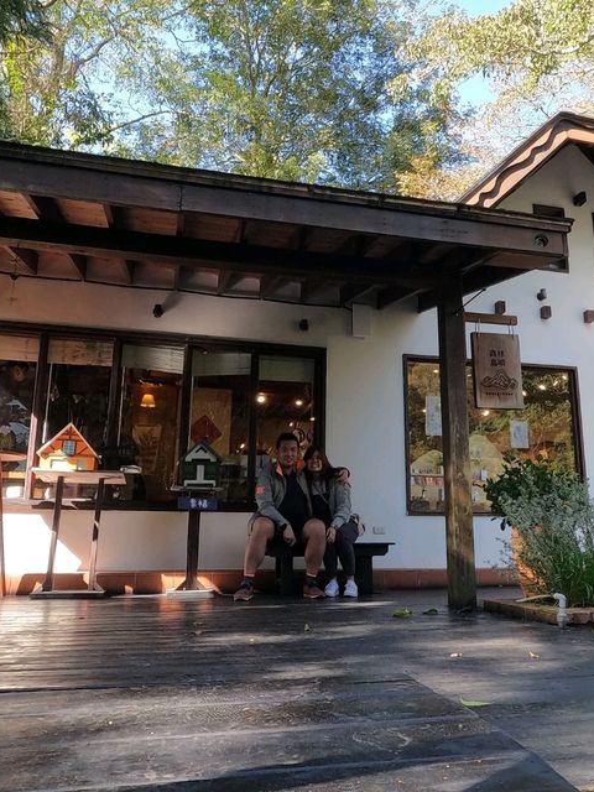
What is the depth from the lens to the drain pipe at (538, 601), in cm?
355.5
